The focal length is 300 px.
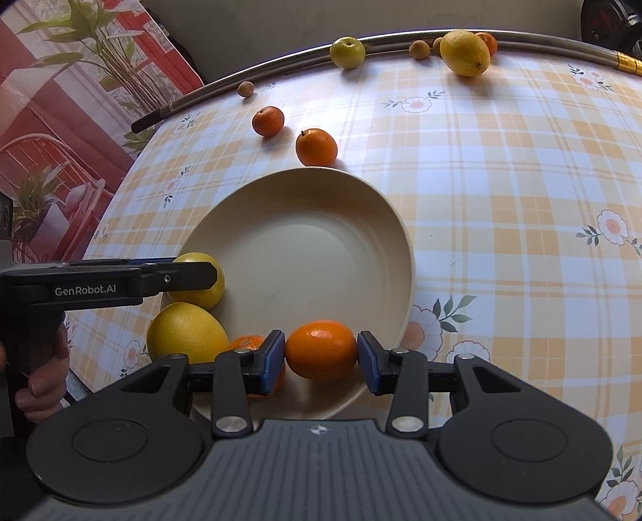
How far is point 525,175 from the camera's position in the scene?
7.26 inches

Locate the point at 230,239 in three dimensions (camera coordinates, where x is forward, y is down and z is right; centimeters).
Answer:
(25.4, -2.2, -7.7)

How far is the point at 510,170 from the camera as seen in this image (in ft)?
0.63

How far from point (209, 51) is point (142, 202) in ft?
4.74

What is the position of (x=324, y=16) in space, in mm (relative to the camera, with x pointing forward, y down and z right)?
(1020, -1137, 27)

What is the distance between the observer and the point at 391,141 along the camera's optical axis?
250mm

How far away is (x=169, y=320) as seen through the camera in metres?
0.17

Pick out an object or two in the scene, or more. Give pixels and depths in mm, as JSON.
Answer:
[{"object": "glossy orange", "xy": [322, 350], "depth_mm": 125}]

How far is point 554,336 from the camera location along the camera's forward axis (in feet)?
0.44

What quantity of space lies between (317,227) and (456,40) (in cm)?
25.4

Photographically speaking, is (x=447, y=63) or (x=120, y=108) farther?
(x=120, y=108)

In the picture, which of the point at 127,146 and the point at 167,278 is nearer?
the point at 167,278

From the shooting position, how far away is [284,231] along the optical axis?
24.1 cm

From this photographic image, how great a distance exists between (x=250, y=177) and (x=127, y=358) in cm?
23.1

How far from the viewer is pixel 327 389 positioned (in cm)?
15.9

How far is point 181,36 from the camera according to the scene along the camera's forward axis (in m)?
1.16

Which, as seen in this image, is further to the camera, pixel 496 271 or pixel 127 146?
pixel 127 146

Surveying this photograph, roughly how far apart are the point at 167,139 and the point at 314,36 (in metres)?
1.13
